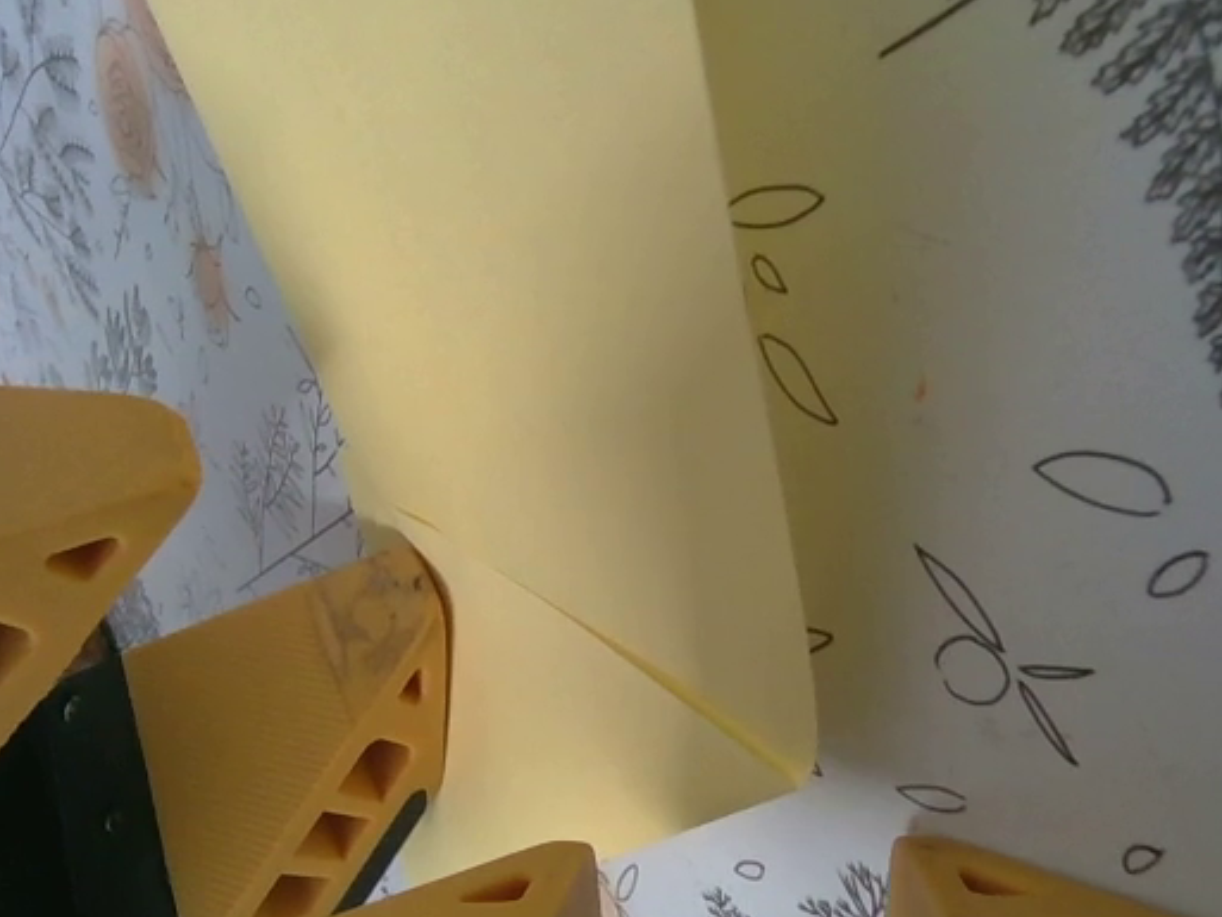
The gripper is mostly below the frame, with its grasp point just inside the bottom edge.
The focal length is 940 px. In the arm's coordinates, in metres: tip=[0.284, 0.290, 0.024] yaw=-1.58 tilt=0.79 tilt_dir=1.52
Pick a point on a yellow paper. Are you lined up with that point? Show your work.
Yellow paper: at (470, 160)
Going straight down, the gripper lands at: (818, 835)
Offset right in the picture: about -0.046 m
Offset up in the picture: about 0.067 m
Picture right, in the arm's axes = (cos(yaw), sin(yaw)) = (cos(-1.58), sin(-1.58)) = (-0.009, -1.000)
Picture up, in the arm's axes = (-sin(yaw), cos(yaw)) = (1.000, -0.009)
Move = offset right * picture right + offset up * picture up = -0.046 * (-0.009, -1.000) + 0.067 * (1.000, -0.009) = (0.067, 0.045) m
New position = tip + move = (0.284, 0.290) + (0.067, 0.045) = (0.351, 0.335) m
Distance to move = sqrt(0.067^2 + 0.045^2) = 0.081 m
Lined up (within 0.02 m)? 0.081 >= 0.02, so no
